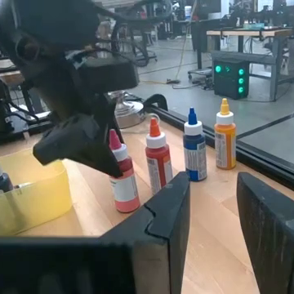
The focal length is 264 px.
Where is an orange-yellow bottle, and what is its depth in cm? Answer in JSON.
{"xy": [224, 144], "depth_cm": 44.1}
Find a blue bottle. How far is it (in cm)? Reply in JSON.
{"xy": [196, 149], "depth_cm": 40.5}
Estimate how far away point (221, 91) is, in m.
4.241
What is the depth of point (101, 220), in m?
0.366
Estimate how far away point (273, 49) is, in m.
3.587
